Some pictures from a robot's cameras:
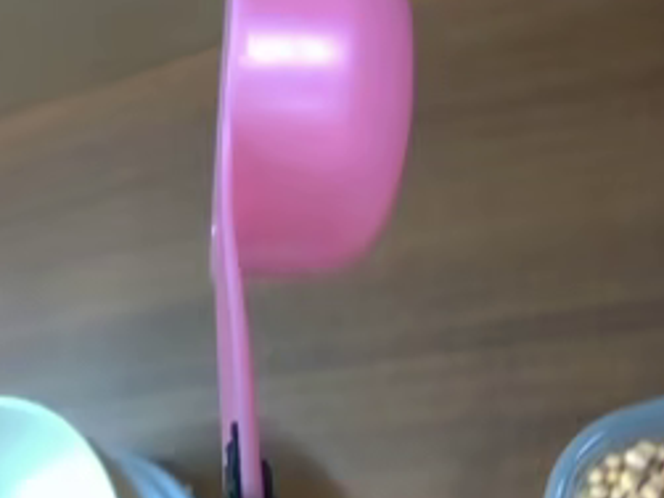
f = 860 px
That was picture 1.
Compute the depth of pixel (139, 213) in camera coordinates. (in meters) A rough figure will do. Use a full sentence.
The distance from the camera to pixel (139, 213) comes out to 0.53 metres.

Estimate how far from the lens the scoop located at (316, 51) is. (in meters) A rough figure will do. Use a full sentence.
The scoop located at (316, 51) lies at roughly 0.14 metres from the camera.

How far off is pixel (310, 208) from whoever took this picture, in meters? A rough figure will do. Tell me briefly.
The depth of pixel (310, 208) is 0.14 metres.

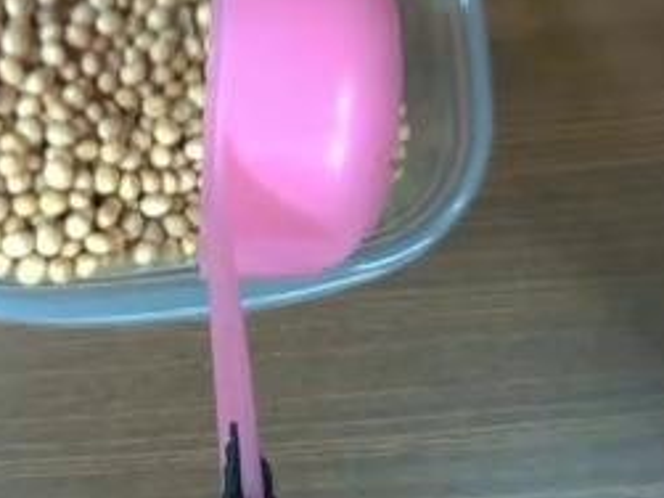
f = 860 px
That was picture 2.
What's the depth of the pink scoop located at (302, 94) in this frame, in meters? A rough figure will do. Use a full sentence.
The photo places the pink scoop located at (302, 94) at a depth of 0.14 metres.

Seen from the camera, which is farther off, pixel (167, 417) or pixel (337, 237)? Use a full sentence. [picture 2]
Of pixel (167, 417) and pixel (337, 237), the one with the larger depth is pixel (167, 417).

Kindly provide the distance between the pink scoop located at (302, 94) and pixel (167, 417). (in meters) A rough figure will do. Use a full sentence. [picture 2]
The distance from the pink scoop located at (302, 94) to pixel (167, 417) is 0.18 metres.

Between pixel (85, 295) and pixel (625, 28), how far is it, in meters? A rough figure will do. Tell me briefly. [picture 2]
The 3D distance between pixel (625, 28) and pixel (85, 295) comes to 0.21 metres.

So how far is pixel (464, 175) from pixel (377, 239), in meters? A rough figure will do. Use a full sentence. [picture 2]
Pixel (377, 239) lies at a distance from pixel (464, 175) of about 0.03 metres.

